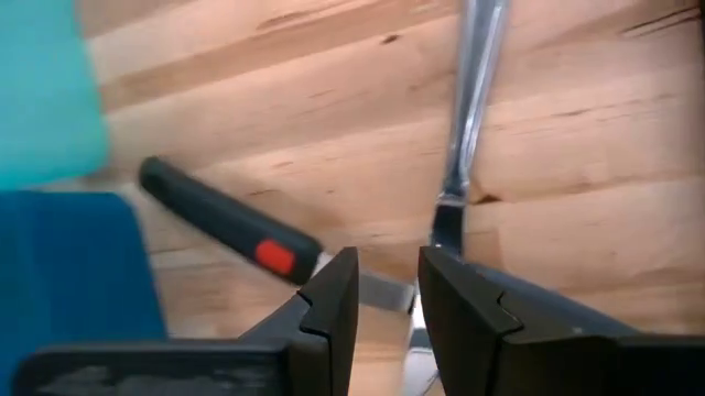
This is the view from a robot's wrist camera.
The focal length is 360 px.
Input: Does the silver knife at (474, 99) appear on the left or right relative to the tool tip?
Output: Right.
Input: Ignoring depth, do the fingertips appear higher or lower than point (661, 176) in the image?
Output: The fingertips are lower in the image.
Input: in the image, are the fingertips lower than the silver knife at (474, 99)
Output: Yes.
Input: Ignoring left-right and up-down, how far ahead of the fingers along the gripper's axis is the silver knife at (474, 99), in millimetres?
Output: It's 77 mm.
